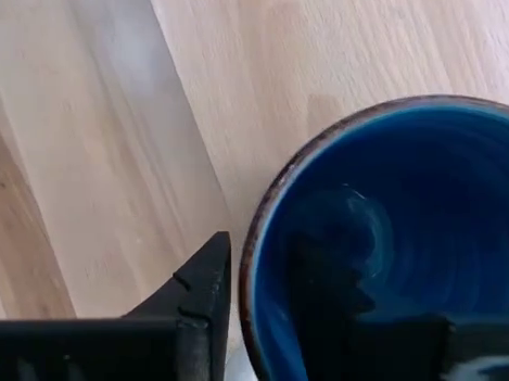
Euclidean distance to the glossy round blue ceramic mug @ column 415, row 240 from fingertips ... 8 cm.
